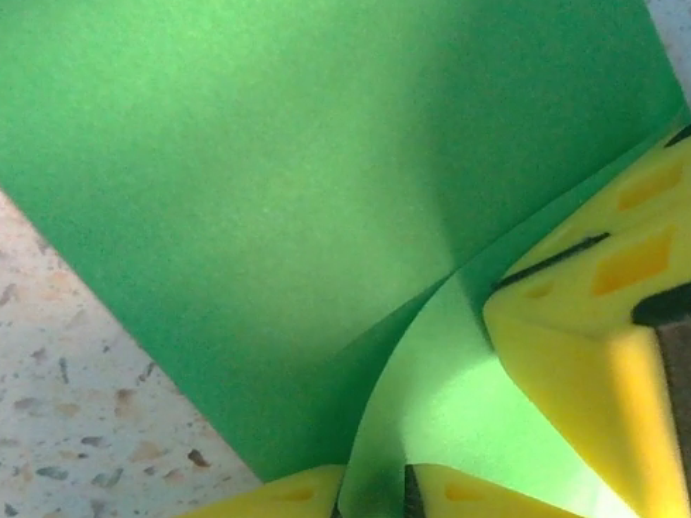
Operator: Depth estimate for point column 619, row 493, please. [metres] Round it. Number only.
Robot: 0.07
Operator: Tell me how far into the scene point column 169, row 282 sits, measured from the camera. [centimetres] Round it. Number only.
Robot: 8
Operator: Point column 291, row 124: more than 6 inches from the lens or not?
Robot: No.
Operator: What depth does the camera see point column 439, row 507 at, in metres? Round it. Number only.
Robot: 0.07
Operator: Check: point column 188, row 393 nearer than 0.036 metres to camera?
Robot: No.
